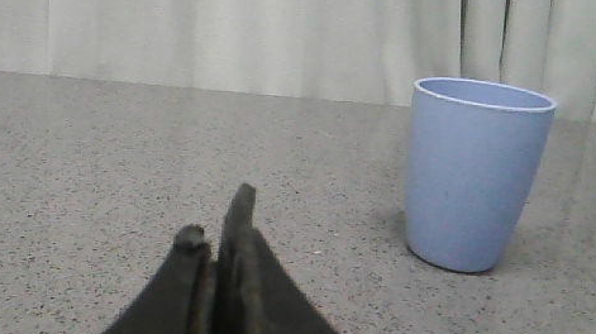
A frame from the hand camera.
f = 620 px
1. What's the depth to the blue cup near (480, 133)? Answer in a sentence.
The camera sees the blue cup near (480, 133) at a depth of 33.7 cm.
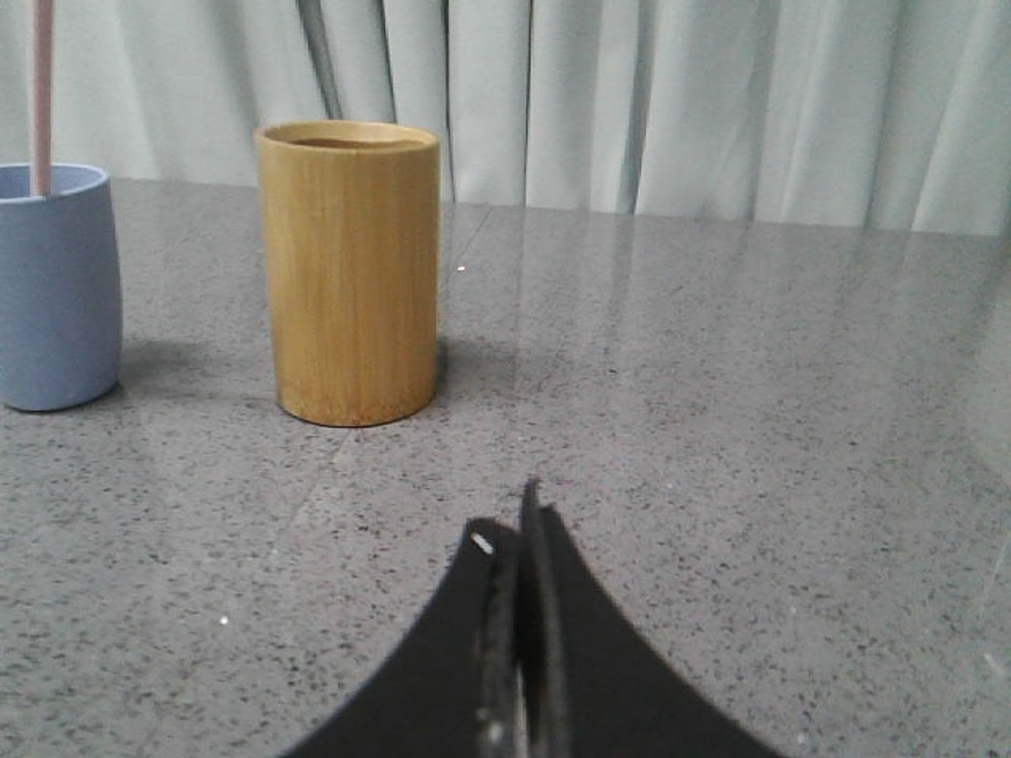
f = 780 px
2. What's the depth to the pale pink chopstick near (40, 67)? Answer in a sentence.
The camera sees the pale pink chopstick near (40, 67) at a depth of 29.1 cm.
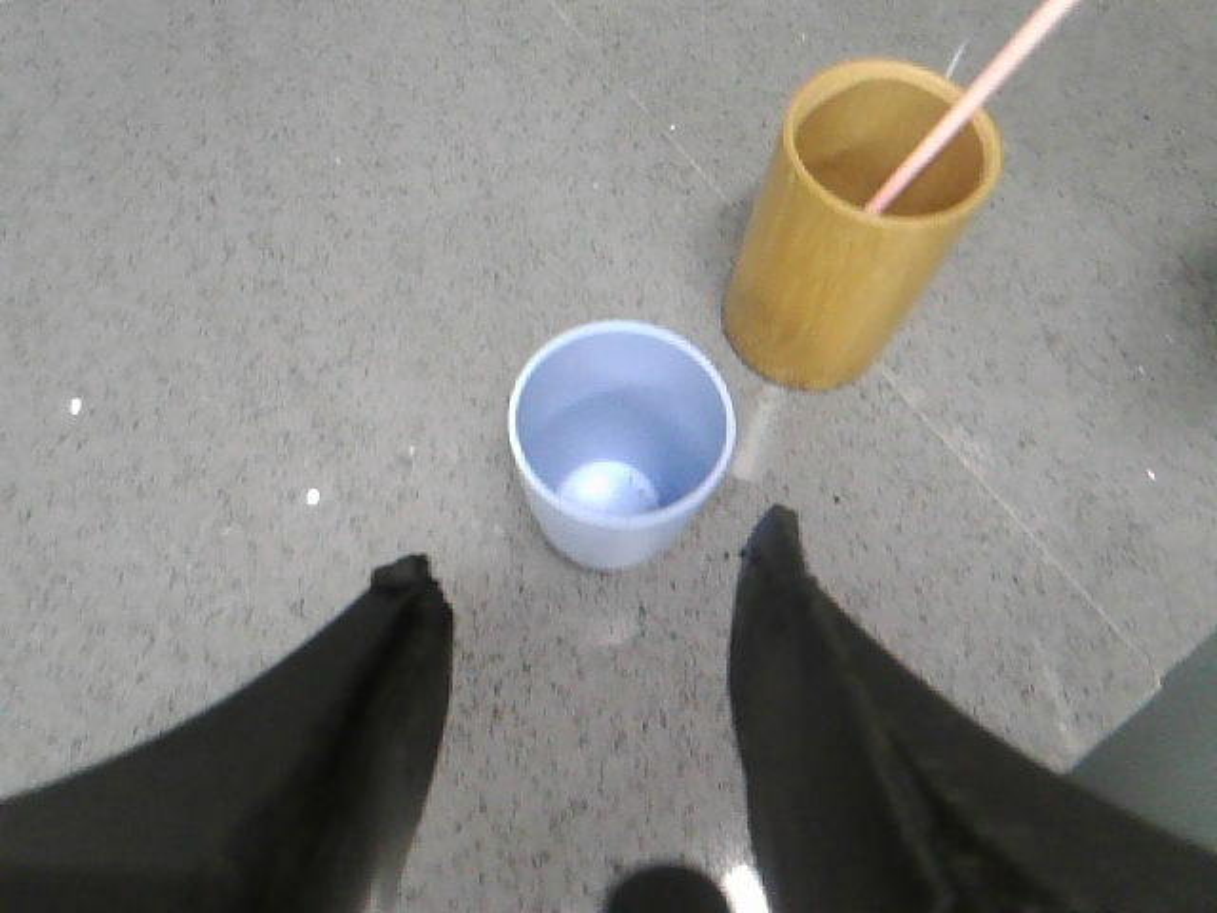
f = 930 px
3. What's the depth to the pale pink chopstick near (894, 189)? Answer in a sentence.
The camera sees the pale pink chopstick near (894, 189) at a depth of 37.4 cm.
